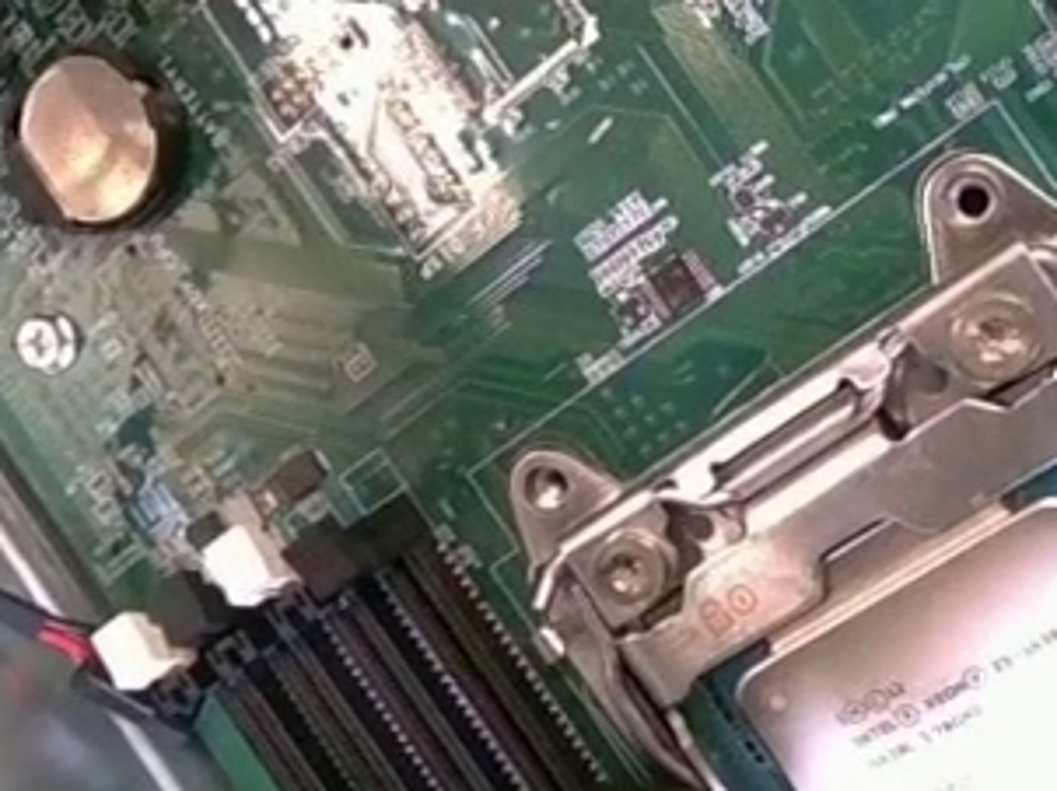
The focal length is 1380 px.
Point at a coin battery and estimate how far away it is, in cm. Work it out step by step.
Pixel: (92, 138)
Endpoints: (57, 65), (130, 212)
Size in the image = √((130 − 57)² + (212 − 65)²) = 164 px
True size ≈ 2.0 cm
Distance from the camera = focal length × true size / size in the image = 1380 × 2.0 / 164 = 16.8 cm
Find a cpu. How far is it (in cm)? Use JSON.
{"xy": [1009, 712], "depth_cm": 14.1}
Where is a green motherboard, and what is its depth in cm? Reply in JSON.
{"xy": [365, 68], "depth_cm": 15.8}
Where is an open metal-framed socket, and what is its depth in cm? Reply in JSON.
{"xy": [792, 460], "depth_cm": 14.5}
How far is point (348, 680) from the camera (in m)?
0.172
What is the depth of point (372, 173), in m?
0.160
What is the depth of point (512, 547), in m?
0.164
